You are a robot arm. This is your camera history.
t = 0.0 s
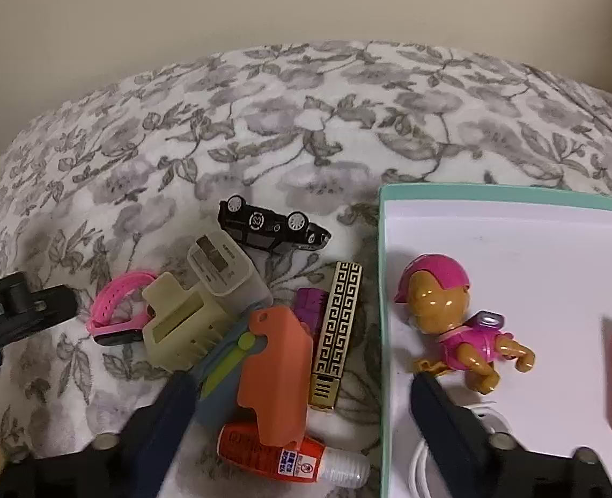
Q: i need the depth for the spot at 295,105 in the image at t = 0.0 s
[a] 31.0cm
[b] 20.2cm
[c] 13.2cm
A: a
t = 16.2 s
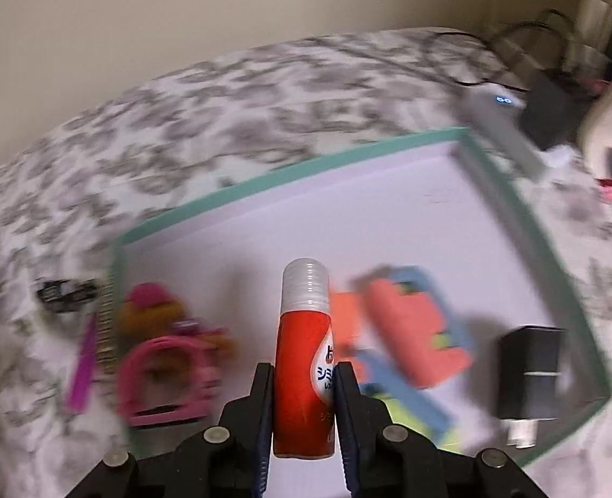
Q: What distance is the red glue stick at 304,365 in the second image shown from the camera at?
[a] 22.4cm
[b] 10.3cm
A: b
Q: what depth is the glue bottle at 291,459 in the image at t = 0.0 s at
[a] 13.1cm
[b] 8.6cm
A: a
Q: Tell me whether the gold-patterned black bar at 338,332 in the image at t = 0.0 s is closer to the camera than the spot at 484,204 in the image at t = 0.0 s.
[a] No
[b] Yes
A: b
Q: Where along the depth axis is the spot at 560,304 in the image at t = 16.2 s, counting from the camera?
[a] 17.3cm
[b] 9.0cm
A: a
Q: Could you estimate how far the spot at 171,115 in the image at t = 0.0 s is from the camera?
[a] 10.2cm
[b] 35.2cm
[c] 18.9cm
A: b
